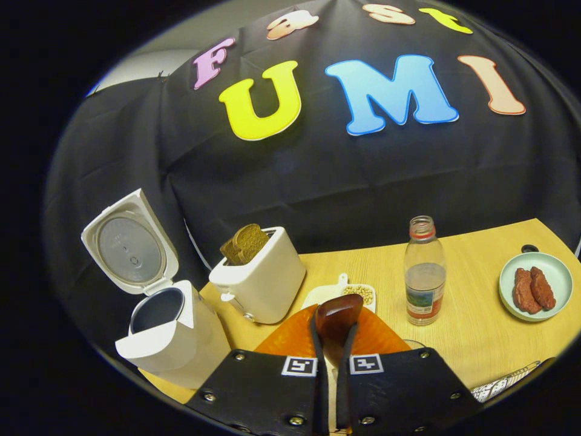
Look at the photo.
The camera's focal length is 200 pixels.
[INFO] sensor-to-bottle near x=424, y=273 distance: 19.7 centimetres
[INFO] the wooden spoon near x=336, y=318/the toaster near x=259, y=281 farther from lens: the toaster
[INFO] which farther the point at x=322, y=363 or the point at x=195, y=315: the point at x=195, y=315
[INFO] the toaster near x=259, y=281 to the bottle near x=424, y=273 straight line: 28.6 centimetres
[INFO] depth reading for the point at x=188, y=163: 73.8 centimetres
